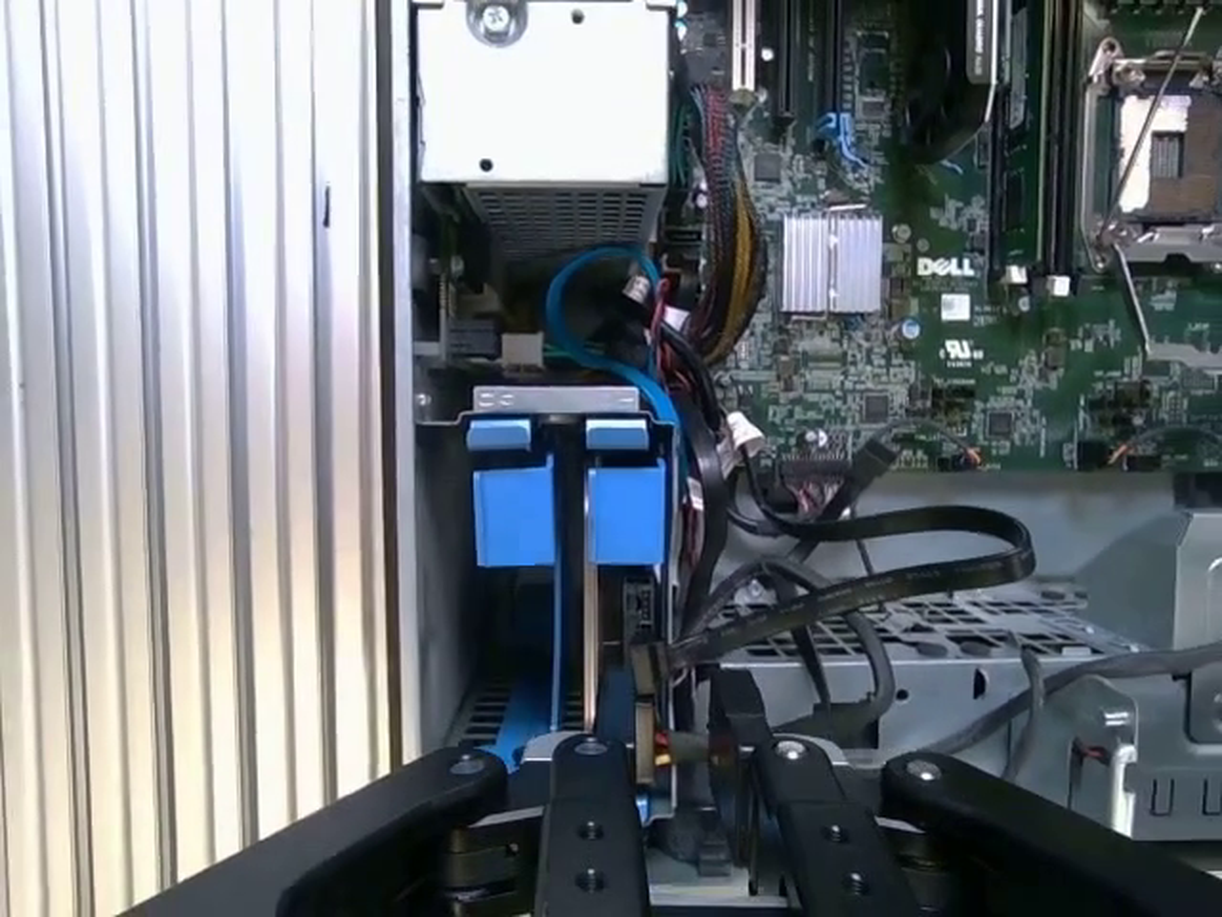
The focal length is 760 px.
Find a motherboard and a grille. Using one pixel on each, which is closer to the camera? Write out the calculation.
Motherboard: pixel (951, 287), depth ~ 33.6 cm
Grille: pixel (531, 220), depth ~ 21.9 cm
Depths: 21.9 < 33.6
Closer: grille
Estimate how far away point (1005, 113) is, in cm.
32.1
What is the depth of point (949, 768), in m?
0.107
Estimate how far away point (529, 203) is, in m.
0.201
